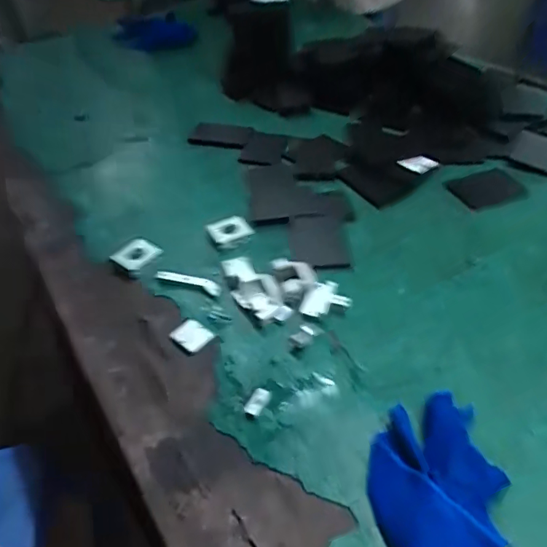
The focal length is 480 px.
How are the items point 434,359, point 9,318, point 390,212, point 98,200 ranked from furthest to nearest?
point 9,318
point 98,200
point 390,212
point 434,359

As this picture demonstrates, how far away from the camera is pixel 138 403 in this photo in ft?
1.980

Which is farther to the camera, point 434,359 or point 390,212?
point 390,212

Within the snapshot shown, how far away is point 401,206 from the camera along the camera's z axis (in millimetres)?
845

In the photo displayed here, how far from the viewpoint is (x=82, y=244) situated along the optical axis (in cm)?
90.9

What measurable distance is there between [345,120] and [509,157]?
33.4 cm

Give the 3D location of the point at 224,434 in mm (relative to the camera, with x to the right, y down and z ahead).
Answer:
(-59, 191, 571)

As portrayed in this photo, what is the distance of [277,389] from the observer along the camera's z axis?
0.607 meters

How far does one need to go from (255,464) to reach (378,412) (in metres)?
0.155

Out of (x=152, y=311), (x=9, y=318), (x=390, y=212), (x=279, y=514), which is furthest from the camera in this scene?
(x=9, y=318)

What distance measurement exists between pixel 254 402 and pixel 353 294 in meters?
0.215

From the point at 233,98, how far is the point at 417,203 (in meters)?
0.544

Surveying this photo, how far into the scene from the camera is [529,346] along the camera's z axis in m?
0.629

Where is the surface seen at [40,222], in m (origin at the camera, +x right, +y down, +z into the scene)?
(-0.402, -0.089, 0.831)

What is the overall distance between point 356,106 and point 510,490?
31.05 inches

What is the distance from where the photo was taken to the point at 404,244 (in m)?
0.773

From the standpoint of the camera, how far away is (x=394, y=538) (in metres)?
0.472

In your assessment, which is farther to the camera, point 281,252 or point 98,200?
point 98,200

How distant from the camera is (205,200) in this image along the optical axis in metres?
0.963

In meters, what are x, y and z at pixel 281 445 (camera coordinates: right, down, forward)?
(0.010, 0.201, 0.561)

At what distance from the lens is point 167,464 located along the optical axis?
1.774 ft

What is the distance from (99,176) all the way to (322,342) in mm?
597

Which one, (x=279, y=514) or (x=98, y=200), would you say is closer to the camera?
(x=279, y=514)
